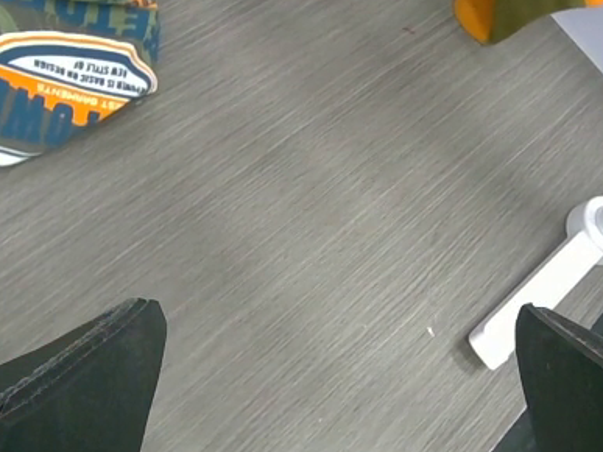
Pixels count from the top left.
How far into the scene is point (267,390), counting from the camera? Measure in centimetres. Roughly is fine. Relative to the camera, point (267,390) sits at a depth of 42 centimetres.
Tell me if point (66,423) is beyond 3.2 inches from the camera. Yes.
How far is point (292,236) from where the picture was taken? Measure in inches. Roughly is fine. Point (292,236) has a depth from the camera of 18 inches.
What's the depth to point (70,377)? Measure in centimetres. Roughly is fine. The depth of point (70,377) is 10 centimetres.
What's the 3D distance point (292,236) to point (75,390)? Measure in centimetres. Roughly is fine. The estimated distance from point (75,390) to point (292,236) is 36 centimetres.
